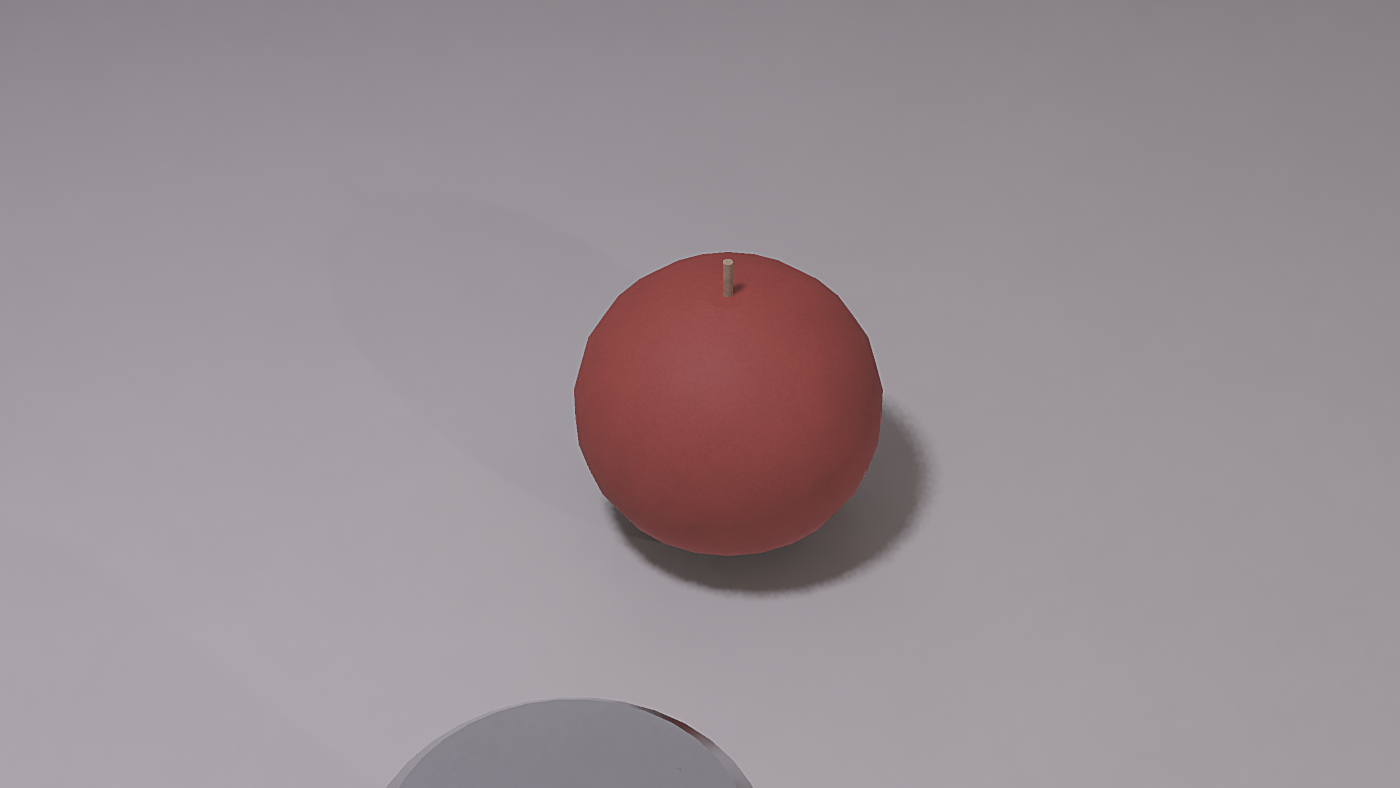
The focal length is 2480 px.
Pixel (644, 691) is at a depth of 615 mm.
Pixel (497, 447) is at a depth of 682 mm.
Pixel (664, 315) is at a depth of 613 mm.
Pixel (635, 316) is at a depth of 618 mm.
